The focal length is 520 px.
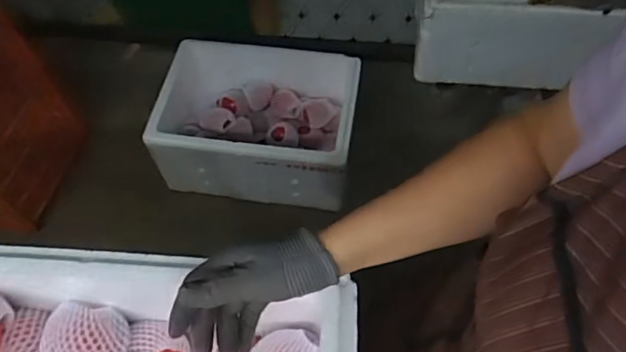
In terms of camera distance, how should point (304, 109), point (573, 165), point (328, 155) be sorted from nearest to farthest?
1. point (573, 165)
2. point (328, 155)
3. point (304, 109)

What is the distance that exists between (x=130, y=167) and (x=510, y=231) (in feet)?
4.997

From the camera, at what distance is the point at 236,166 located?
4.271 ft

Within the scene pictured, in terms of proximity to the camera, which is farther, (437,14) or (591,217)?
(437,14)

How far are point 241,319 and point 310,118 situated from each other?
1.082 m

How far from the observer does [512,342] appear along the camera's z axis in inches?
11.12

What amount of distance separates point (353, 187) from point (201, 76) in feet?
1.793

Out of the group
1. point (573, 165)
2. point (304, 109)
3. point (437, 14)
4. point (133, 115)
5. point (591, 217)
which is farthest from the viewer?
point (133, 115)

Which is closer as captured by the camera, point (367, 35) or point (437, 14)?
point (437, 14)

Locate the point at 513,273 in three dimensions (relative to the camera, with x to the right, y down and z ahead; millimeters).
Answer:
(112, 55, 289)

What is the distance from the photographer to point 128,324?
1.814 ft

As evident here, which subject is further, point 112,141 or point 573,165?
point 112,141

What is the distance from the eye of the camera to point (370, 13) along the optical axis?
1.598 metres

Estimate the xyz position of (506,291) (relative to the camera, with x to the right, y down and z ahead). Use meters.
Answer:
(0.109, 0.065, 0.292)

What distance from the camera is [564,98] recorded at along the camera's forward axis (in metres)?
0.394

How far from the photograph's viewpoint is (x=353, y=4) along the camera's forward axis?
1.584 meters

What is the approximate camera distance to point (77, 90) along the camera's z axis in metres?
1.569

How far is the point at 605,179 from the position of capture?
0.243 metres

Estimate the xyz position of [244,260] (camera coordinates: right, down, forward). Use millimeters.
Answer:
(-52, 64, 392)

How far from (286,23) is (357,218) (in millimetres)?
1372

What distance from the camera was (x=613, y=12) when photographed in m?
1.075

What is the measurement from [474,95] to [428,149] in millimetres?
213

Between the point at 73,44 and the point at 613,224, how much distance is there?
1.654 metres
